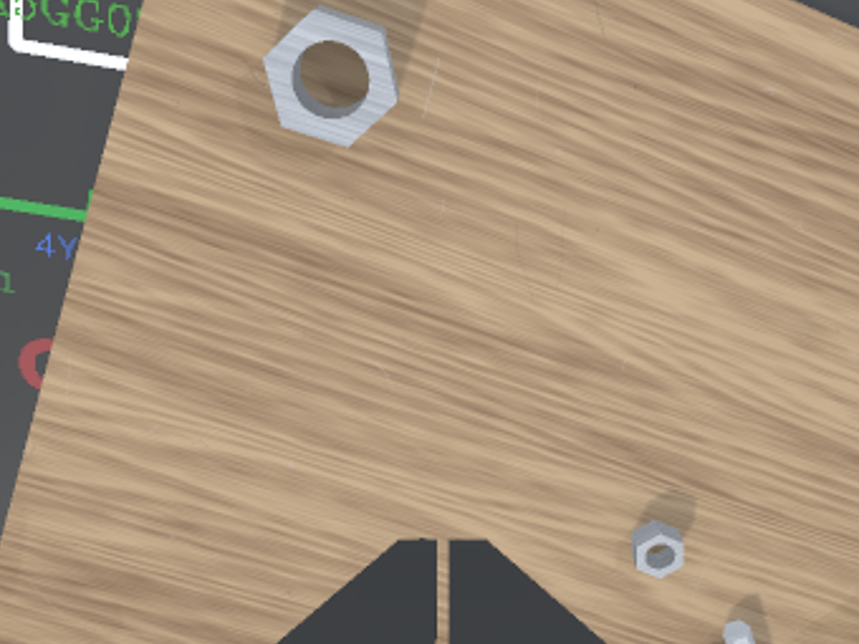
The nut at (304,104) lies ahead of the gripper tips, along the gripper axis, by 16.7 cm.
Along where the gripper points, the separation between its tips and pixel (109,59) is 18.2 cm.
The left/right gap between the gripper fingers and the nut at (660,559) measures 7.5 cm to the right.
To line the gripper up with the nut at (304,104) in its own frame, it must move 1.5 cm up.
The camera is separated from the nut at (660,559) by 31.2 cm.
